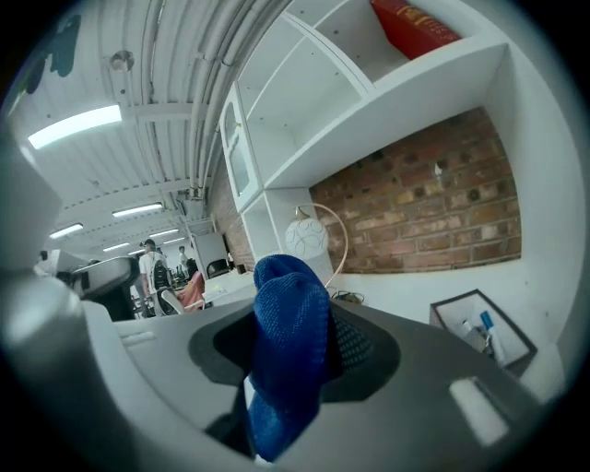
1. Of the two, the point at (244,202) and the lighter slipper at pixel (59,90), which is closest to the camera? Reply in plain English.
I can't tell, because I don't see any lighter slipper.
